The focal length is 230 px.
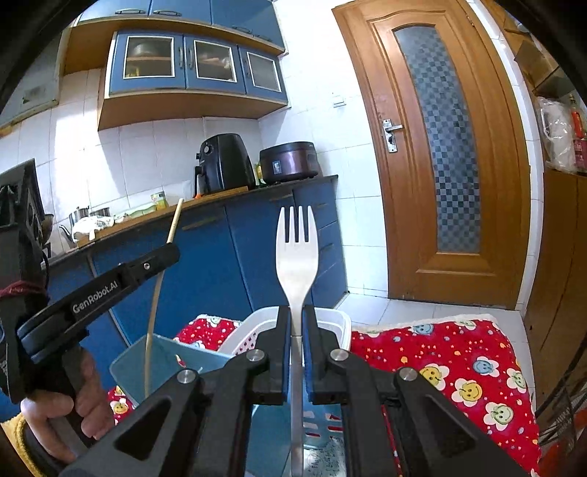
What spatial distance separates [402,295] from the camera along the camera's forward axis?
1.263m

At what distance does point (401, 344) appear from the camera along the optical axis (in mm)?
258

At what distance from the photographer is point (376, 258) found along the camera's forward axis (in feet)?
4.323

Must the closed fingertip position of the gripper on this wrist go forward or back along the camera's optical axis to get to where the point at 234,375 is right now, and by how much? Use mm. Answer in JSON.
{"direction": "back", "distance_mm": 60}

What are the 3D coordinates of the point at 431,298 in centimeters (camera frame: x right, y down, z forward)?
(80.9, 25.3, 113.8)

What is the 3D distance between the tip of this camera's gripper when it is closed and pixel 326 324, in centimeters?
14.4

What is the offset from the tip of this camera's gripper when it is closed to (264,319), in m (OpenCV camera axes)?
(-0.040, 0.048, 0.155)

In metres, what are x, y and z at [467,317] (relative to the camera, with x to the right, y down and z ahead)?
(0.263, 0.095, 0.256)

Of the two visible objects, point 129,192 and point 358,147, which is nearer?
point 129,192

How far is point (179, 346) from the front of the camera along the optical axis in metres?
0.156

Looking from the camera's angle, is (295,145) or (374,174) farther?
(374,174)

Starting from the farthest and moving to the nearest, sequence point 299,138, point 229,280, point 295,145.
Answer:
1. point 299,138
2. point 295,145
3. point 229,280

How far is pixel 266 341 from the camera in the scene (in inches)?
3.73

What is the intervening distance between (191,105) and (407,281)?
1.540 meters

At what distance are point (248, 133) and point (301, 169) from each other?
613 mm

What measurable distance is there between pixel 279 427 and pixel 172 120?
1.365 metres

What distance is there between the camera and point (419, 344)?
24.6 centimetres

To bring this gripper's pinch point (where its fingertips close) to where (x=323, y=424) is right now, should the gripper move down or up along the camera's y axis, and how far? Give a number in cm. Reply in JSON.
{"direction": "down", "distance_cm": 8.6}

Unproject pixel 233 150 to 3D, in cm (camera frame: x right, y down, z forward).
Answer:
(-27.5, -47.4, 91.3)

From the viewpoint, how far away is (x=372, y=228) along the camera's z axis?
126.3 centimetres

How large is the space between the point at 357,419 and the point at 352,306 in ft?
4.535

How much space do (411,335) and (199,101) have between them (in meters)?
1.228

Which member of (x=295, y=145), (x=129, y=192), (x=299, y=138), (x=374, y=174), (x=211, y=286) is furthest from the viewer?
(x=299, y=138)

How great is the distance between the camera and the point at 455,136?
2.533 feet

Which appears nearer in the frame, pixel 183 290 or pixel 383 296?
pixel 183 290

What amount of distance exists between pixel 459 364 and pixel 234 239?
0.725m

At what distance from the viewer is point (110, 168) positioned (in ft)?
2.419
